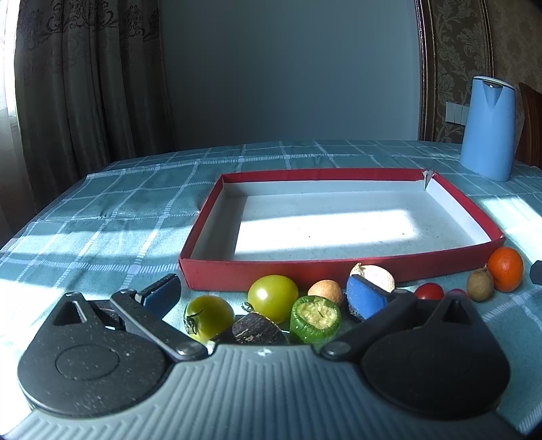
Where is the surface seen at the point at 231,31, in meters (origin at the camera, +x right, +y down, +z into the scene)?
(-0.156, -0.860, 0.942)

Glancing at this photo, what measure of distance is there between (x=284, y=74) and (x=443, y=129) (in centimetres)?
75.0

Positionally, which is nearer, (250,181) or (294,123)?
(250,181)

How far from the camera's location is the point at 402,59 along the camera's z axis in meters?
0.828

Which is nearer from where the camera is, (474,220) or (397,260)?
(397,260)

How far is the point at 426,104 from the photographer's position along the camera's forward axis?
0.813 metres

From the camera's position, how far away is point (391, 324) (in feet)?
0.233

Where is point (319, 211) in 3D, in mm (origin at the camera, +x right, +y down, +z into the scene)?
(66, -6, 302)

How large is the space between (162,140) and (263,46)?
0.687m

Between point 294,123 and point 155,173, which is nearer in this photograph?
point 155,173

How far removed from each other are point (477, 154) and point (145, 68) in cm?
132.3

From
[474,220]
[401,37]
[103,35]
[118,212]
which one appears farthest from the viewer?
[401,37]

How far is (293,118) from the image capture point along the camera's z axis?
1101 millimetres

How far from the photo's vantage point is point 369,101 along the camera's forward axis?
974 mm

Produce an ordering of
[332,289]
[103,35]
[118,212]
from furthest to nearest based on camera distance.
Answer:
[103,35] → [118,212] → [332,289]

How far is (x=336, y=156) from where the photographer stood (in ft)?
1.634

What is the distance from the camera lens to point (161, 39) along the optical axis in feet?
3.265

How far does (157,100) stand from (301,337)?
4.288ft

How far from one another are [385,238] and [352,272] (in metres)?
0.101

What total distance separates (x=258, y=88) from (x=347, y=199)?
94.0 centimetres

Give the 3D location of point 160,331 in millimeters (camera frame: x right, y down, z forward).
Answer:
(-33, 36, 69)

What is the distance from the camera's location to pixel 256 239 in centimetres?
26.0

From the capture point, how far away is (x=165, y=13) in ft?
3.017
